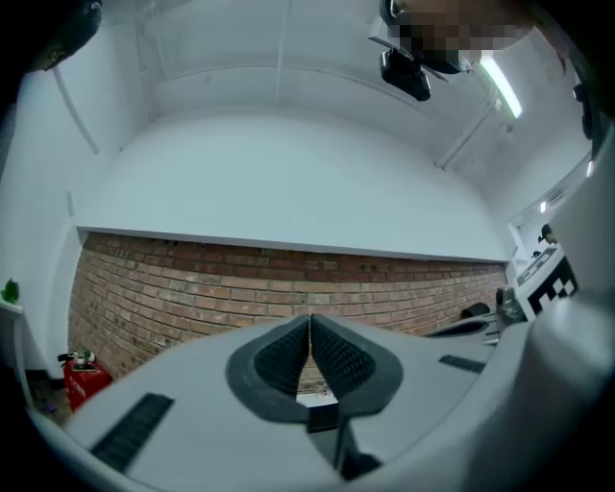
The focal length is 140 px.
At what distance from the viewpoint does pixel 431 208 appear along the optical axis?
3.134ft

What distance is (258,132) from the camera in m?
0.932

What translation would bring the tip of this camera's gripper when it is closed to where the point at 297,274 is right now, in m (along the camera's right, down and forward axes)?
(-0.059, 0.092, 0.594)

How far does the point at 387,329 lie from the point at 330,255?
1.691 ft

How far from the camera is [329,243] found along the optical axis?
64.6cm

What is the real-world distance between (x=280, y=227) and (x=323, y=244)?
0.207m

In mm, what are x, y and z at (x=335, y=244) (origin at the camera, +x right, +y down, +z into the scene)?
(127, -2, 650)

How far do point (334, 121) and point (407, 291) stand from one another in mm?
1701

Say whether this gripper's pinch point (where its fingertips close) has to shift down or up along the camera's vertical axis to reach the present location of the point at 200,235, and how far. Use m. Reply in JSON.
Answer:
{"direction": "up", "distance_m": 0.094}

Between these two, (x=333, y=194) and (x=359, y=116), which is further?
(x=359, y=116)

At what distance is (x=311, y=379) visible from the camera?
508 millimetres

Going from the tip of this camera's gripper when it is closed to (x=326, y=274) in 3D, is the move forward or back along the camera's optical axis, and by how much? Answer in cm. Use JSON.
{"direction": "forward", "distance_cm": 61.9}

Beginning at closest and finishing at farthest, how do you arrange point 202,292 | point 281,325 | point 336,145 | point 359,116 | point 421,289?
point 281,325
point 202,292
point 421,289
point 336,145
point 359,116

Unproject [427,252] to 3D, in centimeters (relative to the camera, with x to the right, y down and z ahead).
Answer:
(73.6, 4.5, 74.7)

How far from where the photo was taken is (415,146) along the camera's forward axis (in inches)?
59.45

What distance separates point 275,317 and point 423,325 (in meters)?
0.877

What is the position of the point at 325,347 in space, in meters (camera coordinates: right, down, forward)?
(0.012, 0.072, 0.088)

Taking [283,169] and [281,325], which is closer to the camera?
[281,325]

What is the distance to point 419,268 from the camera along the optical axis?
847mm

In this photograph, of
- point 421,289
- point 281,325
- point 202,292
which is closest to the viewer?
point 281,325

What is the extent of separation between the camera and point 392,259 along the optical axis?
83.5cm

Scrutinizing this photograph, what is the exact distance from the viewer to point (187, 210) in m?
0.584

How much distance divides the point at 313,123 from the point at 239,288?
1.498 meters

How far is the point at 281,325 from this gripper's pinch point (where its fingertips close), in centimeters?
3.3

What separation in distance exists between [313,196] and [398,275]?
0.689 meters

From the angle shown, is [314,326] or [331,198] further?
[331,198]

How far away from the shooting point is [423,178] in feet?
3.720
